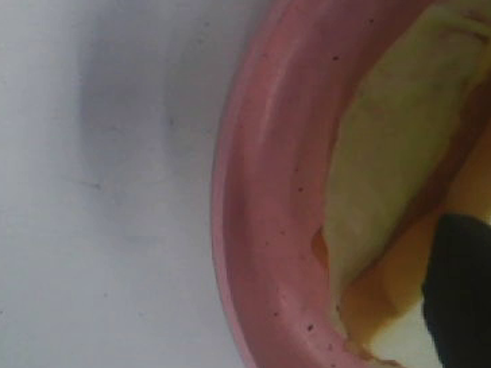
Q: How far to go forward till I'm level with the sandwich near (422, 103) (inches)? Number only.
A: 2.9
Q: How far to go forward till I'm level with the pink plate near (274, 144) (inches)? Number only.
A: 3.3
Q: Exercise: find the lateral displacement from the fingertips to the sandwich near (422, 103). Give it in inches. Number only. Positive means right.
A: 2.7
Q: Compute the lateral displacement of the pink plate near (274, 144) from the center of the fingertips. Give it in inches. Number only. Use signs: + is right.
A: 1.2
